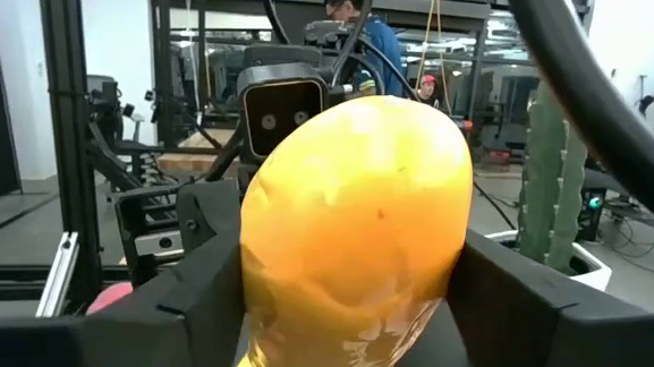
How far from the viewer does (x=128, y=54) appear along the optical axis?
3.513m

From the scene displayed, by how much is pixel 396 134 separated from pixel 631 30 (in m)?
5.470

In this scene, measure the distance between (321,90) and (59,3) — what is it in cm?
42.7

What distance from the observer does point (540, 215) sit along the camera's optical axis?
1.409ft

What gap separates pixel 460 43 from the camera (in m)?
4.557

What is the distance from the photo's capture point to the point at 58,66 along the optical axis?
450 mm

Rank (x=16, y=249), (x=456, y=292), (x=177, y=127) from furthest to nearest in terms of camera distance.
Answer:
(x=16, y=249) > (x=177, y=127) > (x=456, y=292)

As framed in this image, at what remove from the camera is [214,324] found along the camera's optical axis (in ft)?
0.244

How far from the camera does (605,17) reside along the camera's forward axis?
4269 millimetres

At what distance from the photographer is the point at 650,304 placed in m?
2.171

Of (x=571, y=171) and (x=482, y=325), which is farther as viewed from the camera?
(x=571, y=171)

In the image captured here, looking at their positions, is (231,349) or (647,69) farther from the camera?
(647,69)

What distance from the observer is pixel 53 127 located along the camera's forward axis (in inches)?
18.45

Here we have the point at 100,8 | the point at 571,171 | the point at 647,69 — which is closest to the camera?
the point at 571,171

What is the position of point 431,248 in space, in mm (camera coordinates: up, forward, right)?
(-14, 81, 23)

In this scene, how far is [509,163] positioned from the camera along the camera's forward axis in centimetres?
494.9

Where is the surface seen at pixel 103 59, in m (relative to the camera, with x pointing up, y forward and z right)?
(1.207, 3.496, -2.174)

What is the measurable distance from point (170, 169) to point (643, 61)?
194.57 inches

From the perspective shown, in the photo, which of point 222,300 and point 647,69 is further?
point 647,69

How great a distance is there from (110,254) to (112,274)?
3.3 cm

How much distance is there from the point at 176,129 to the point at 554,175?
2.041 metres

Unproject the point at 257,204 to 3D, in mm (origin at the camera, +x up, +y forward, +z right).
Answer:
(-5, 86, -16)

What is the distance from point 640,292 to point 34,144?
16.485 feet
